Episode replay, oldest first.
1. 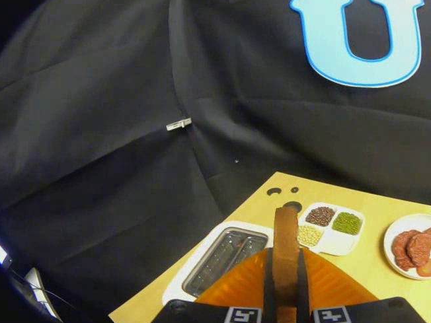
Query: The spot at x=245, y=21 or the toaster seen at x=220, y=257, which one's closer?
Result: the toaster seen at x=220, y=257
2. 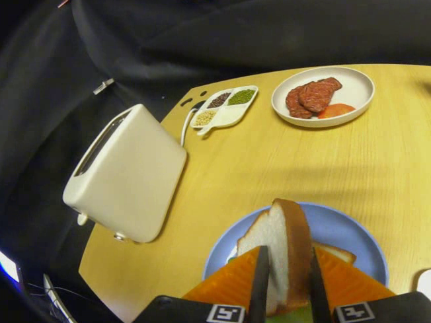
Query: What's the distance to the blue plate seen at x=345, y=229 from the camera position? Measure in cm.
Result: 18.4 cm
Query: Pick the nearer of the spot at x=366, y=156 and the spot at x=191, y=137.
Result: the spot at x=366, y=156
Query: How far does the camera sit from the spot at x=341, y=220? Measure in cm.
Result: 18.7 cm
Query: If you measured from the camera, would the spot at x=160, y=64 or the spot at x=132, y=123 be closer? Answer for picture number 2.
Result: the spot at x=132, y=123
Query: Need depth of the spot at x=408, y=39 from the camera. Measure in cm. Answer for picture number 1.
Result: 24.1 cm
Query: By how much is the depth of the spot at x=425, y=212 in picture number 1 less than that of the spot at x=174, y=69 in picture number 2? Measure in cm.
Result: 41.6 cm
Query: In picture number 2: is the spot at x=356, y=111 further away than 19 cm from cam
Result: yes
